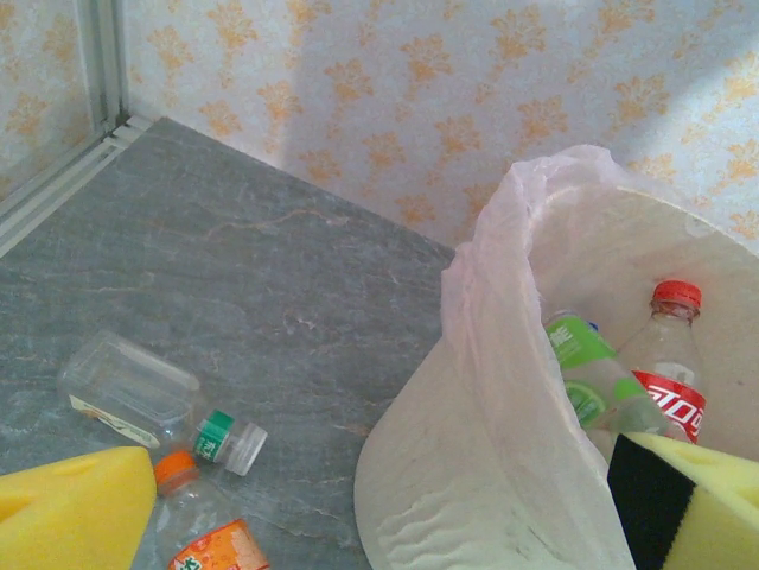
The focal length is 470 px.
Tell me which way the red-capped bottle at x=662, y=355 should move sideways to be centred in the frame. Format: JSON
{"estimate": "left"}
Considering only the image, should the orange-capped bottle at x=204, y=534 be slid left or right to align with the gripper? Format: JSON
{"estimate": "right"}
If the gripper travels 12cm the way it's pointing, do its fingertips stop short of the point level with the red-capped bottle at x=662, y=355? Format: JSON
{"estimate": true}
